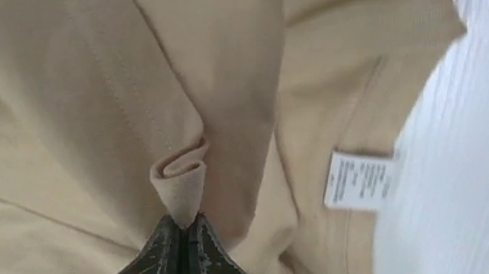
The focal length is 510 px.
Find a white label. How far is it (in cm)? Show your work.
Location: (360, 180)
Endpoints: (327, 178), (391, 186)
Size in pixels = √((391 − 327)² + (186 − 178)²) = 64 px
True size ≈ 3.2 cm
Depth = focal length × true size / size in pixels = 510 × 3.2 / 64 = 25.5 cm
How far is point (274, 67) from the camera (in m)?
0.207
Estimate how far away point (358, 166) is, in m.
0.246
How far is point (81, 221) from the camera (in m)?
0.307
